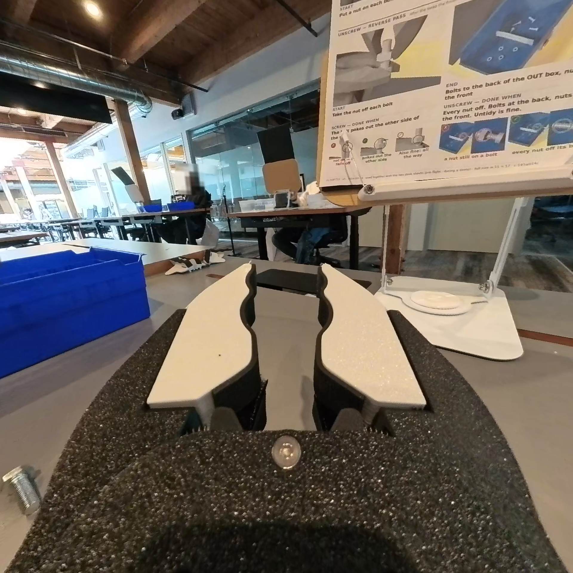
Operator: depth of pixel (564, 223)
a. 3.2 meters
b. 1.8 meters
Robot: a
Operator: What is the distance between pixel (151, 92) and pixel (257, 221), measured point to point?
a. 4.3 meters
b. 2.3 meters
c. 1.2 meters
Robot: a
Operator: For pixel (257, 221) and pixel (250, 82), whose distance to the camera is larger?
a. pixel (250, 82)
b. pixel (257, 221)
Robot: a
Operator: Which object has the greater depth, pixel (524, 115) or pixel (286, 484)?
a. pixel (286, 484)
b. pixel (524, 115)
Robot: b
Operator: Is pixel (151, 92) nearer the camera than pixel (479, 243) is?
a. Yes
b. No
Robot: b
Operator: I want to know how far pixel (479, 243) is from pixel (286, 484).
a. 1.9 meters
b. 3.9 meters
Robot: b
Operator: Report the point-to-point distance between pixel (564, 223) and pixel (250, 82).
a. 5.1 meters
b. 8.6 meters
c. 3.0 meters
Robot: a
